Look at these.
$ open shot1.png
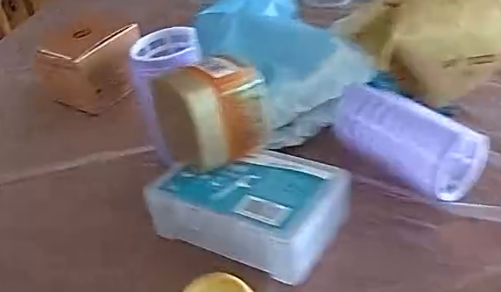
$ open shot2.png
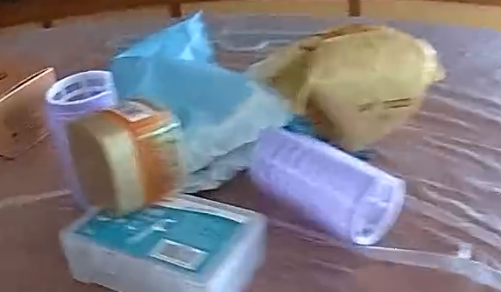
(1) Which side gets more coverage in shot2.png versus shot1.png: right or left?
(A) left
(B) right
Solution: (B) right
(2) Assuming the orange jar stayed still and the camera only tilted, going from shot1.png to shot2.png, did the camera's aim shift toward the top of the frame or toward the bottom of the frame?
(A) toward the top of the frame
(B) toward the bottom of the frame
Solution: (A) toward the top of the frame
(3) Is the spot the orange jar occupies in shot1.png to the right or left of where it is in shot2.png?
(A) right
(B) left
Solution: (A) right
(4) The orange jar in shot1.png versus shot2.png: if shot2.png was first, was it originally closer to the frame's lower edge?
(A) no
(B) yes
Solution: (B) yes
